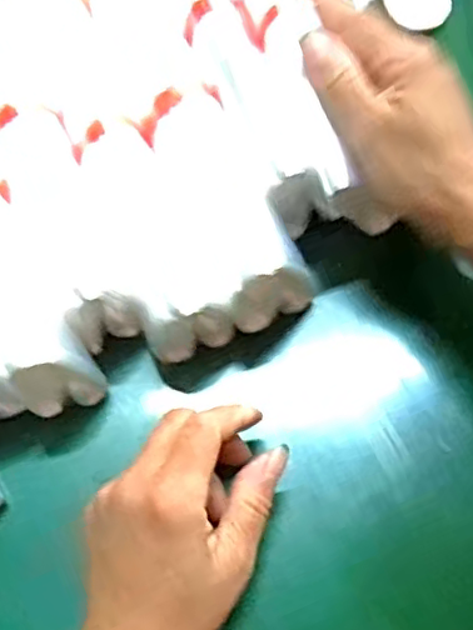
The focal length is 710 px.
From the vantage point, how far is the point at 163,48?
1.269ft

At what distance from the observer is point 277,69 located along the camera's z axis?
14.38 inches

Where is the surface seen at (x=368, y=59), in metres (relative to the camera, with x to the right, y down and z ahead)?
(0.060, -0.113, 0.348)

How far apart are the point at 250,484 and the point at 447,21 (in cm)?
31.4

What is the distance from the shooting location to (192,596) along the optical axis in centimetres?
28.0

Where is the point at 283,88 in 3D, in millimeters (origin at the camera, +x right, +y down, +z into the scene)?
(23, -104, 362)

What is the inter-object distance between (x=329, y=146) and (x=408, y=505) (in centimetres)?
17.5

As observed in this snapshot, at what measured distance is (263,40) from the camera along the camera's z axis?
0.377m

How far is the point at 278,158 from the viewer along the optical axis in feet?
1.163

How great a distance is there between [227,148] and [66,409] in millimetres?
151

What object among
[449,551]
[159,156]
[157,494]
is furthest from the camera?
[159,156]

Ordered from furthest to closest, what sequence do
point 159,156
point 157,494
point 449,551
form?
point 159,156
point 449,551
point 157,494

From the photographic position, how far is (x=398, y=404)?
14.29 inches

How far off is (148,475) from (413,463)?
139 mm

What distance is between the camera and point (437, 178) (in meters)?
0.324

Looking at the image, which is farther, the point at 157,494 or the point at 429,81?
the point at 429,81

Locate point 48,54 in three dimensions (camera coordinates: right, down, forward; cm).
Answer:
(-9.5, -12.8, 39.2)

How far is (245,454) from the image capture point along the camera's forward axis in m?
0.340

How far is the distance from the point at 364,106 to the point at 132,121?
11.4cm

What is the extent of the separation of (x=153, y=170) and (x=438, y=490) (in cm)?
21.1

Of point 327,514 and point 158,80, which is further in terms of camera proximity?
point 158,80

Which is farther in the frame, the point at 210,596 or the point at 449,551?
the point at 449,551

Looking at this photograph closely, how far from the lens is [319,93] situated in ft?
1.154
